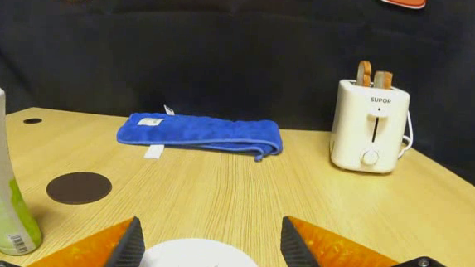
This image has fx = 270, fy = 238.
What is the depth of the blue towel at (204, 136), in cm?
60.0
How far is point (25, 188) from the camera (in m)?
0.31
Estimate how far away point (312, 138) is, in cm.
63.6
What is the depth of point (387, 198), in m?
0.32
